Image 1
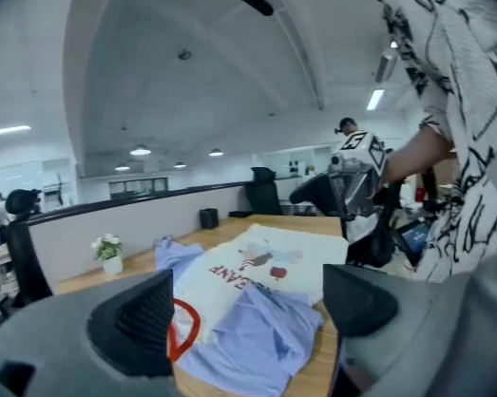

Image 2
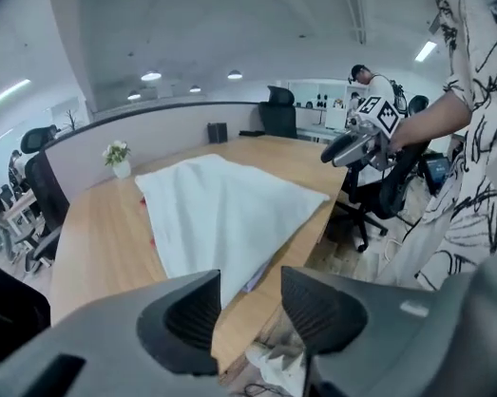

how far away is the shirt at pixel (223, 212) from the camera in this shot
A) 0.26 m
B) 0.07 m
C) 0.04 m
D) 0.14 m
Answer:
A
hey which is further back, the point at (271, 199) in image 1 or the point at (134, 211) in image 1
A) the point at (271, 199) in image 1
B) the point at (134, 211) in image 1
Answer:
A
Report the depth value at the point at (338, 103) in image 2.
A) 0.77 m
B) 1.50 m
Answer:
B
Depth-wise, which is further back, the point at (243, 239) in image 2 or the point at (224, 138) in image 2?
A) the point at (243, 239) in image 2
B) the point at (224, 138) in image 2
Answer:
B
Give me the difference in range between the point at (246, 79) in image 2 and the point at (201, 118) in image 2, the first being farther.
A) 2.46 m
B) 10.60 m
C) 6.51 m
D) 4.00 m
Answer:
D
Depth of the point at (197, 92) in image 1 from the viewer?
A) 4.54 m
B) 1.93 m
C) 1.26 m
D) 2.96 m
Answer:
D
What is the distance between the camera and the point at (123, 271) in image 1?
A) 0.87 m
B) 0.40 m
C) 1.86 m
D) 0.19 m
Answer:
B
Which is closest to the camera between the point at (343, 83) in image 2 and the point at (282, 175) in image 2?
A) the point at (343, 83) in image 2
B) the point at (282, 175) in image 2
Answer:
B
